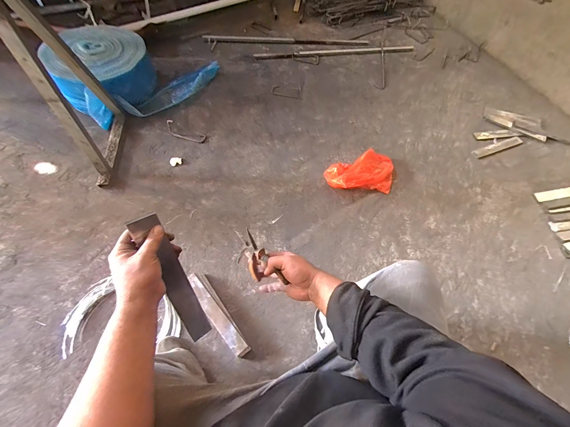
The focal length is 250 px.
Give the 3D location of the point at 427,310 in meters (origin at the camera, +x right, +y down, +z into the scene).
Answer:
(0.283, 0.193, 0.503)

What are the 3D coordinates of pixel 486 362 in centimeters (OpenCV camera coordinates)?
(22.8, 16.9, 28.8)

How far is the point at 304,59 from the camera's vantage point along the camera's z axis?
154.6cm

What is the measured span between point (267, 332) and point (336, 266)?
364mm

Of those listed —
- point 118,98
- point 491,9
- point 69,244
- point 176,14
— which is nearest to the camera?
point 69,244

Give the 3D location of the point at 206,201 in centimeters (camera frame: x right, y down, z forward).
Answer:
(-35.0, -5.5, 112.4)

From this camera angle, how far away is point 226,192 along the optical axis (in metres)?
1.15

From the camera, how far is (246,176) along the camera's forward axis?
117.4cm

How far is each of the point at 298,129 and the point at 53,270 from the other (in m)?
1.21

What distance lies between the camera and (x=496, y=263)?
106.9 cm

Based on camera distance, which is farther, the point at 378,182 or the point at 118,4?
the point at 118,4

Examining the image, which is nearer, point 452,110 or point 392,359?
point 392,359

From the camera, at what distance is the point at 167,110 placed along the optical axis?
127.9cm

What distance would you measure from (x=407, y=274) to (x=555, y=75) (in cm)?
190.8

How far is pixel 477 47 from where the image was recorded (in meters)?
1.75

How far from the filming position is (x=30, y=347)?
85.8cm

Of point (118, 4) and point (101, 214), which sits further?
point (118, 4)

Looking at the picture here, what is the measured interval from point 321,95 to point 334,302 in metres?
1.30

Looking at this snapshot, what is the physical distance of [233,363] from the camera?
2.834 feet

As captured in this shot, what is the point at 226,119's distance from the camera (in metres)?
1.29

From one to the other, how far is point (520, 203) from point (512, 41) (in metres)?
1.10

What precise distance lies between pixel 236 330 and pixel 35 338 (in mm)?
693

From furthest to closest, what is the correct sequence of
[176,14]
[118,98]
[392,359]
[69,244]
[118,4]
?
[118,4]
[176,14]
[118,98]
[69,244]
[392,359]
